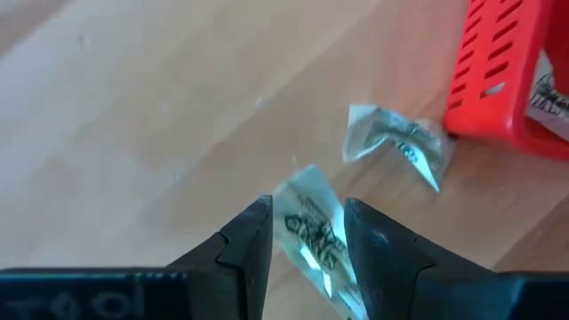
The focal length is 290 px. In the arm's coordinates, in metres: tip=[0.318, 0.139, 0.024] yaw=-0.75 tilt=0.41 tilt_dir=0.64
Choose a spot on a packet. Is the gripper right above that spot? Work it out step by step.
Packet: at (309, 228)
Spot straight below the gripper: (306, 207)
Offset right in the image ≈ 0.002 m
Offset up in the image ≈ -0.009 m
Image right, in the arm's axes = (cos(yaw), sin(yaw)) = (cos(-0.75), sin(-0.75)) = (0.732, -0.682)
Image up, in the arm's axes = (-sin(yaw), cos(yaw)) = (0.682, 0.732)
Move = offset right * image right + offset up * image up = 0.002 * (0.732, -0.682) + (-0.009) * (0.682, 0.732) = (-0.005, -0.008) m
Target = tip + move = (0.318, 0.139) + (-0.005, -0.008) = (0.313, 0.131) m
Length of the move = sqrt((-0.005)^2 + (-0.008)^2) = 0.009 m
Lined up (within 0.02 m)? 0.009 < 0.02, so yes
